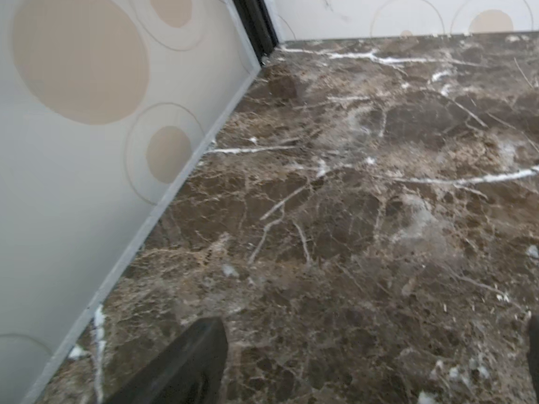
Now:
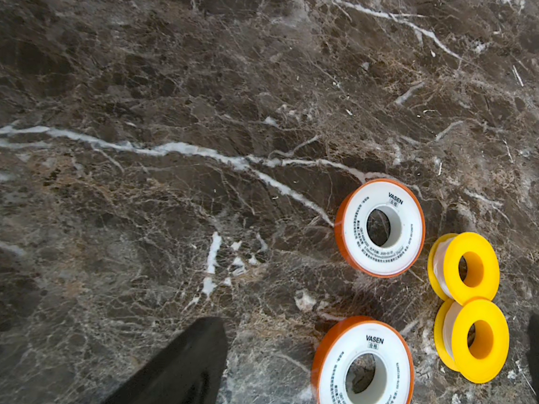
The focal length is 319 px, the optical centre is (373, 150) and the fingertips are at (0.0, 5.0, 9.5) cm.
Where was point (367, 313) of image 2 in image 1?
out of view
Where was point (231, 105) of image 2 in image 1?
[366, 387]
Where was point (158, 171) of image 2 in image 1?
out of view
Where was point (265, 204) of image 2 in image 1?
out of view
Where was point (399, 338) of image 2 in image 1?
out of view
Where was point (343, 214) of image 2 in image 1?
out of view
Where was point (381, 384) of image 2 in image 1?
out of view
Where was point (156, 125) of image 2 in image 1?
out of view
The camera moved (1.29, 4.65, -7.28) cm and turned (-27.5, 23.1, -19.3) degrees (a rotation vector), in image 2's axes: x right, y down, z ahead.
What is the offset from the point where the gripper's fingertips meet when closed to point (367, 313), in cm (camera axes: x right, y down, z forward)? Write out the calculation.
Same point in image 1: out of view, so can't triangulate
Depth ~ 25.7 cm
Right of the camera ~ -0.5 cm
Down from the camera ~ 12.3 cm
Offset = (right, down, depth) - fingertips = (-0.5, 12.3, 25.7) - (0.0, 5.0, 9.5) = (-0.5, 7.3, 16.2) cm
Between the fingers? no
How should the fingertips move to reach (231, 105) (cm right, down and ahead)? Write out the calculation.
Same point in image 1: (366, 387)
Lens distortion: small, but non-square pixels can throw off triangulation
Depth ~ 25.4 cm
Right of the camera ~ -11.3 cm
Down from the camera ~ -3.4 cm
Offset = (right, down, depth) - fingertips = (-11.3, -3.4, 25.4) - (0.0, 5.0, 9.5) = (-11.3, -8.4, 15.9) cm
Between the fingers? no
